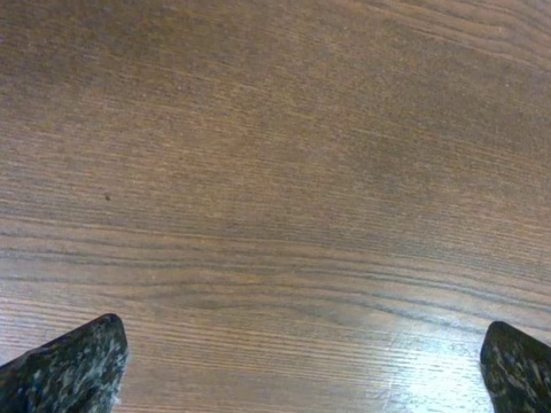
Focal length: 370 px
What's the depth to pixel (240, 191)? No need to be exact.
20 centimeters from the camera.

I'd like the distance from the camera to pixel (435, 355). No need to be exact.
21 centimeters, roughly.

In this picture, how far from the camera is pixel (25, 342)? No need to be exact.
Around 19 centimeters.

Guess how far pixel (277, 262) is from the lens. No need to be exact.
Pixel (277, 262) sits about 20 centimeters away.

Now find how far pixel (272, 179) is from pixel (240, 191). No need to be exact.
I get 2 centimeters.

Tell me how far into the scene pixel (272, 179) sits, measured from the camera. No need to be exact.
Depth: 20 centimeters.

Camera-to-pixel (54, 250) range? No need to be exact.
The depth is 19 centimeters.

